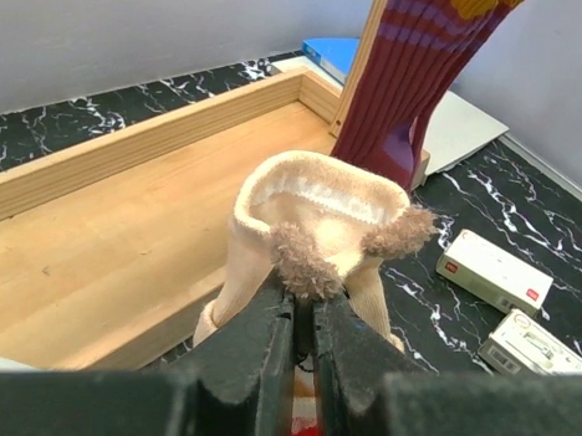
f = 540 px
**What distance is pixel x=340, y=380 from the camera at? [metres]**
Roughly 0.074 metres

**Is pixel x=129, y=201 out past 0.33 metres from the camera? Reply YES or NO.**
YES

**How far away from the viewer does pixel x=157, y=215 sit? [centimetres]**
Roughly 58.9 centimetres

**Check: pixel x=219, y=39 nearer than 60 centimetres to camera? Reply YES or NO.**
NO

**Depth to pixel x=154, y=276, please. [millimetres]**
Roughly 534 millimetres

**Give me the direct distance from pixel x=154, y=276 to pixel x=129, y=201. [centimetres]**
Roughly 10.7 centimetres

